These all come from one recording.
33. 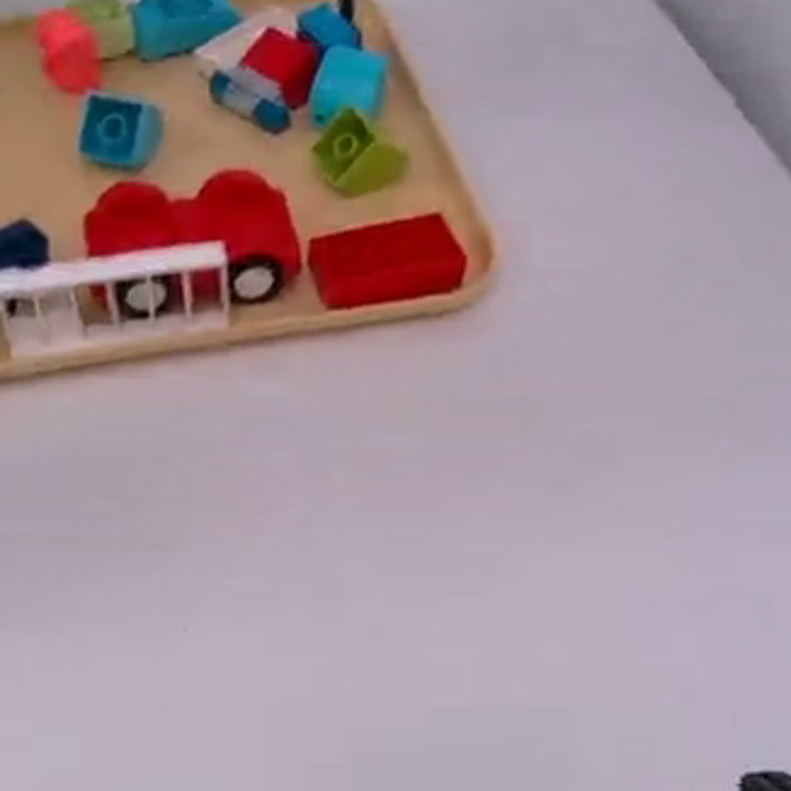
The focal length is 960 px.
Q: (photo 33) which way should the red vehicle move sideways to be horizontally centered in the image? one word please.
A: right
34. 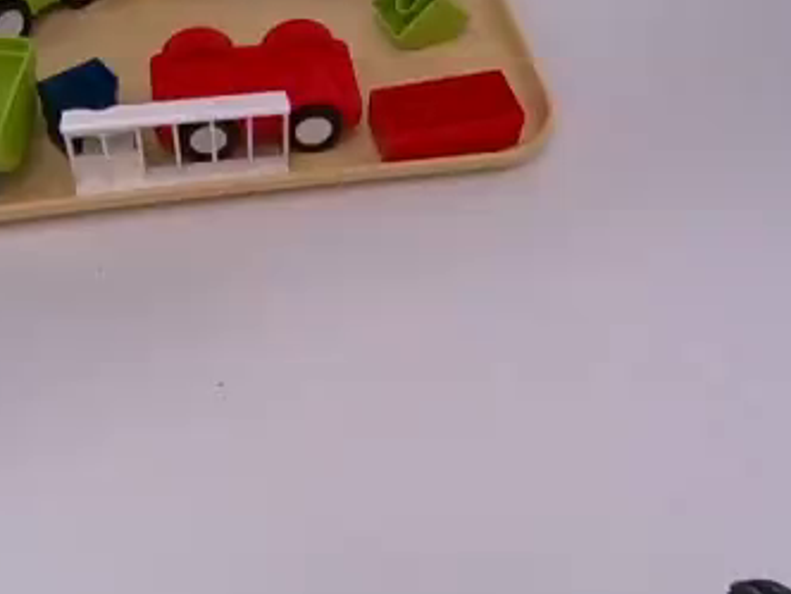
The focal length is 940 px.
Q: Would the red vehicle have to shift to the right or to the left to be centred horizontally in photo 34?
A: right
